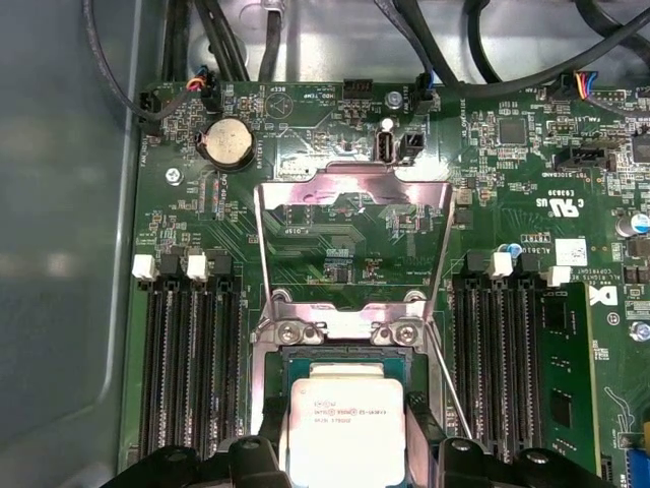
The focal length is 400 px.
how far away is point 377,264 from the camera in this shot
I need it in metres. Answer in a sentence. Point 377,264 has a depth from the camera of 0.168 m.
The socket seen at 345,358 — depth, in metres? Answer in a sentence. The socket seen at 345,358 sits 0.159 m from the camera.
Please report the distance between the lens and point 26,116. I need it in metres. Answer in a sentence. The z-distance from the camera to point 26,116 is 0.112 m.
